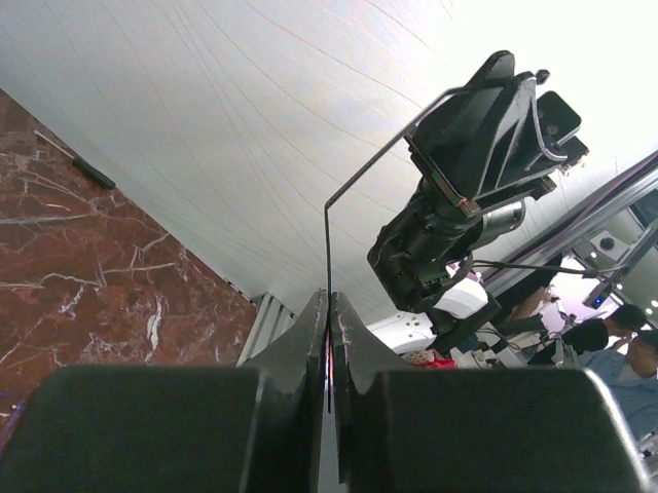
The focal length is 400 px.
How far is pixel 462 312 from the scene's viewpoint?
1.795 feet

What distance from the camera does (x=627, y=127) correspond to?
677 mm

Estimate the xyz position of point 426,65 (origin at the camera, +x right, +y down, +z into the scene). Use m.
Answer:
(0.157, -0.298, 0.653)

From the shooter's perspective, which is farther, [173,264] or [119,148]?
[119,148]

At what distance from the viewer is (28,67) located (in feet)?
2.31

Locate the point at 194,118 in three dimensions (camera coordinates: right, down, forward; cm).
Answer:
(-24.3, -23.3, 72.0)

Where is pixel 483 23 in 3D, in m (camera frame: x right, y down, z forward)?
(0.240, -0.351, 0.622)

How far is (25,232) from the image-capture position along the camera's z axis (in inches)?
20.47

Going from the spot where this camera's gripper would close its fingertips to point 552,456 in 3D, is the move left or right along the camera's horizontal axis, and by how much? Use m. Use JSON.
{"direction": "right", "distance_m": 0.023}

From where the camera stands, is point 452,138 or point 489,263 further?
point 489,263

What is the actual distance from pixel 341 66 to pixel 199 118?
0.27m

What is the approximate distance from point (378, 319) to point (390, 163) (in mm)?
339

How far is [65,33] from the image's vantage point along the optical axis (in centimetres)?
67.9

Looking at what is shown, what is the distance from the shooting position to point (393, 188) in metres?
0.74

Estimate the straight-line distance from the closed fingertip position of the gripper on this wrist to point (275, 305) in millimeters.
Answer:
714

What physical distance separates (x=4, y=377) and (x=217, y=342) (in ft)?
0.96

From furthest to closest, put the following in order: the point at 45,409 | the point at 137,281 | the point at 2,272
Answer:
1. the point at 137,281
2. the point at 2,272
3. the point at 45,409

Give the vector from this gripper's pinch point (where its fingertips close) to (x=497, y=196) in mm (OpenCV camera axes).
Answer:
(131, -56, 149)

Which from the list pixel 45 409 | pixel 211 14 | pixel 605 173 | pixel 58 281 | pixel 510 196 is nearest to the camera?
pixel 45 409

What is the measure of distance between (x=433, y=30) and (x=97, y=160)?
64.0 centimetres

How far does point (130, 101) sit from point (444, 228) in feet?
2.11

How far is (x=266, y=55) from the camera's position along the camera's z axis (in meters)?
0.67

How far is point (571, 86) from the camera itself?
656 mm

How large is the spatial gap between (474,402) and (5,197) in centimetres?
67.3

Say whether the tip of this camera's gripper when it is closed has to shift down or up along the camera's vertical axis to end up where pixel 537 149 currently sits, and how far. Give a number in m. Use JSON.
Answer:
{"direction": "up", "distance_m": 0.086}

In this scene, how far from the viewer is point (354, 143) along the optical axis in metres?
0.71

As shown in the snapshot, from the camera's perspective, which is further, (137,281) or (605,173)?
(605,173)
